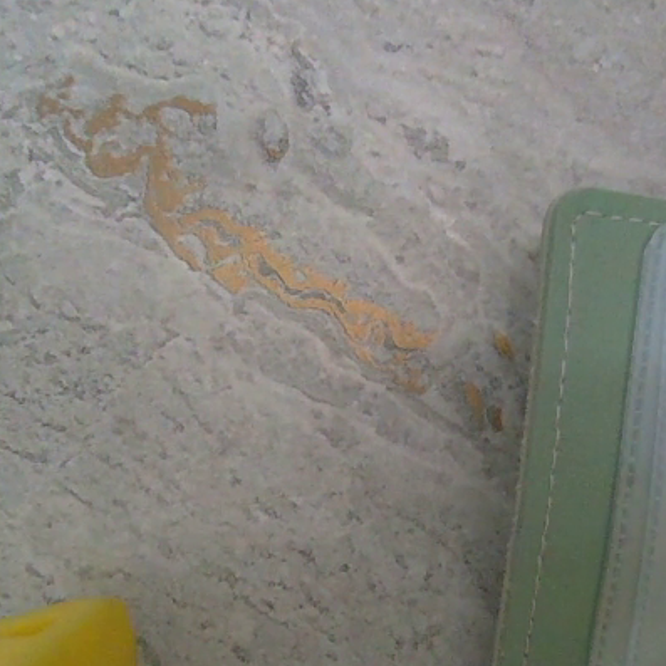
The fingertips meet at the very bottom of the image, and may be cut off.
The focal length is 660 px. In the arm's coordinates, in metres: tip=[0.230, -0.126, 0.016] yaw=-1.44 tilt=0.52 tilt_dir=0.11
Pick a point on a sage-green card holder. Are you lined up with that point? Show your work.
Sage-green card holder: at (562, 490)
Where the gripper would land: (418, 626)
Error right in the image: about 0.020 m
Error up in the image: about 0.021 m
Image right, in the arm's axes = (cos(yaw), sin(yaw)) = (cos(-1.44), sin(-1.44)) = (0.130, -0.991)
Image up, in the arm's axes = (-sin(yaw), cos(yaw)) = (0.991, 0.130)
Move = error right * image right + error up * image up = 0.020 * (0.130, -0.991) + 0.021 * (0.991, 0.130) = (0.023, -0.017) m
Target = tip + move = (0.230, -0.126) + (0.023, -0.017) = (0.253, -0.143) m
Length of the move = sqrt(0.023^2 + (-0.017)^2) = 0.029 m
Lined up (within 0.02 m)? 0.029 >= 0.02, so no
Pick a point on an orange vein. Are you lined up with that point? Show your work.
Orange vein: at (232, 252)
Where the gripper would land: (418, 626)
Error right in the image: about -0.028 m
Error up in the image: about 0.056 m
Image right, in the arm's axes = (cos(yaw), sin(yaw)) = (cos(-1.44), sin(-1.44)) = (0.130, -0.991)
Image up, in the arm's axes = (-sin(yaw), cos(yaw)) = (0.991, 0.130)
Move = error right * image right + error up * image up = -0.028 * (0.130, -0.991) + 0.056 * (0.991, 0.130) = (0.052, 0.035) m
Target = tip + move = (0.230, -0.126) + (0.052, 0.035) = (0.282, -0.091) m
Length of the move = sqrt(0.052^2 + 0.035^2) = 0.063 m
Lined up (within 0.02 m)? 0.063 >= 0.02, so no
